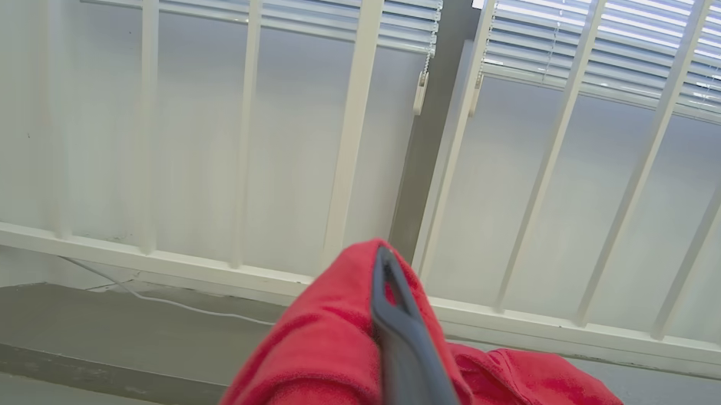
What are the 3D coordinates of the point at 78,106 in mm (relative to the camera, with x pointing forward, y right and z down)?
(961, -731, -251)

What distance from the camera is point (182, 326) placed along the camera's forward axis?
34.59 inches

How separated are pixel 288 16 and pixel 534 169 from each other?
0.69m

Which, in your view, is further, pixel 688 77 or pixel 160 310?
pixel 160 310

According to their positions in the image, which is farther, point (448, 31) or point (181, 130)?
point (181, 130)

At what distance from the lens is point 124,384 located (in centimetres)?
72.2

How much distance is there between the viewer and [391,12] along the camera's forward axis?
80.2cm

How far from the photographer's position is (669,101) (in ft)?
2.43

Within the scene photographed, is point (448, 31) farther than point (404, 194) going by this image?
No

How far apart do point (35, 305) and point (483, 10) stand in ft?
3.87

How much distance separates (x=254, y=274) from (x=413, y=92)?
1.960 ft

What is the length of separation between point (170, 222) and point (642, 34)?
1.21 metres

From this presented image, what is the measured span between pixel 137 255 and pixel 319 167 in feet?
1.58

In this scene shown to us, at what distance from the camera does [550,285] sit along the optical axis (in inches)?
41.63

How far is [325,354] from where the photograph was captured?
0.224 ft

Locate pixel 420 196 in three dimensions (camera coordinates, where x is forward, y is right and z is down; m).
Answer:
(0.972, 0.153, -0.013)

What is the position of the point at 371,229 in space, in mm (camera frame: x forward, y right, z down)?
(1073, 30, 79)

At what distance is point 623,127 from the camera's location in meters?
0.94

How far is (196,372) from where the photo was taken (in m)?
0.74

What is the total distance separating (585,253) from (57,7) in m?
1.36

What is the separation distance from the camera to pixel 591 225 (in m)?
1.01
